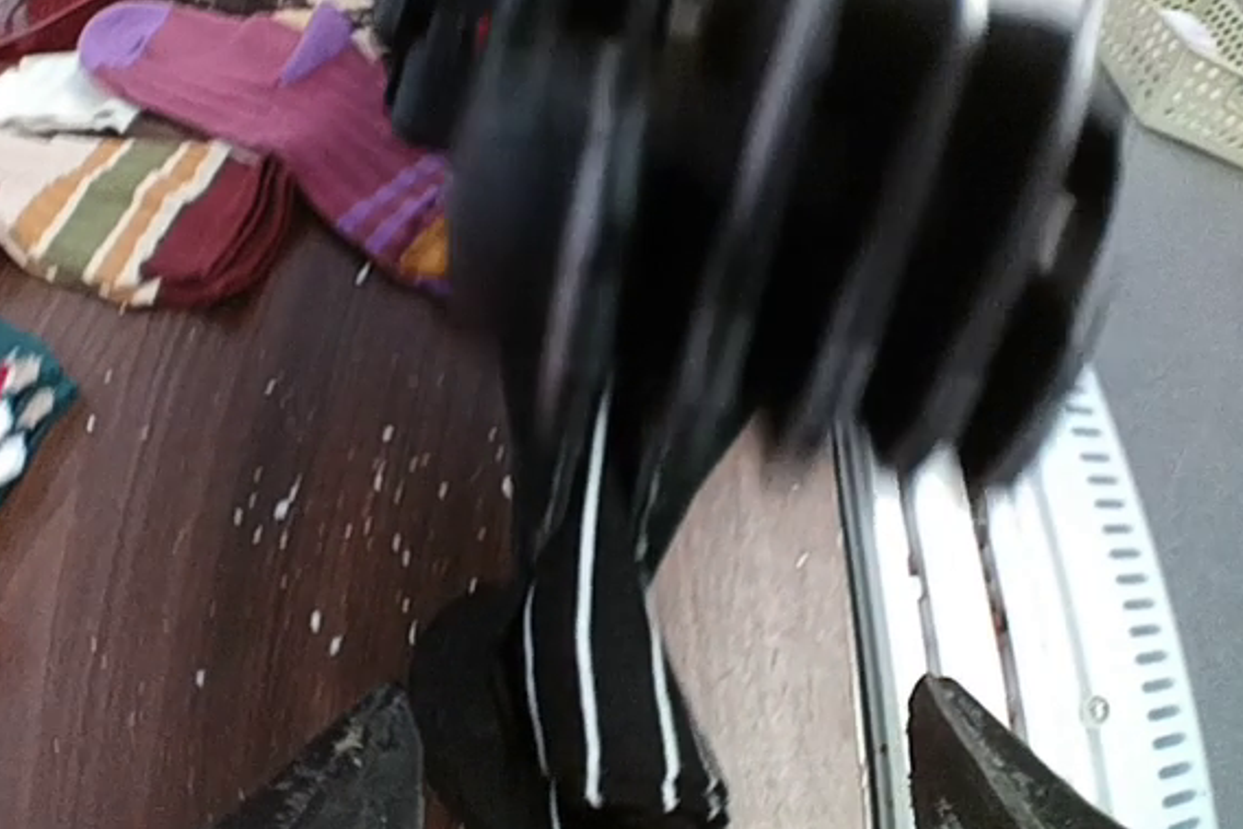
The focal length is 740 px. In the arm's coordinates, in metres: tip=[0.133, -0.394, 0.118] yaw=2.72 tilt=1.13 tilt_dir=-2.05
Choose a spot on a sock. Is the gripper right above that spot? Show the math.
Sock: at (270, 88)
Spot straight below the gripper: (656, 729)
Offset right in the image ≈ -0.187 m
Offset up in the image ≈ 0.278 m
Image right, in the arm's axes = (cos(yaw), sin(yaw)) = (cos(2.72), sin(2.72)) = (-0.912, 0.409)
Image up, in the arm's axes = (-sin(yaw), cos(yaw)) = (-0.409, -0.912)
Move = offset right * image right + offset up * image up = -0.187 * (-0.912, 0.409) + 0.278 * (-0.409, -0.912) = (0.057, -0.330) m
Goal = tip + move = (0.133, -0.394) + (0.057, -0.330) = (0.190, -0.724) m
Distance to move = sqrt(0.057^2 + (-0.330)^2) = 0.335 m
Lined up (within 0.02 m)? 0.335 >= 0.02, so no
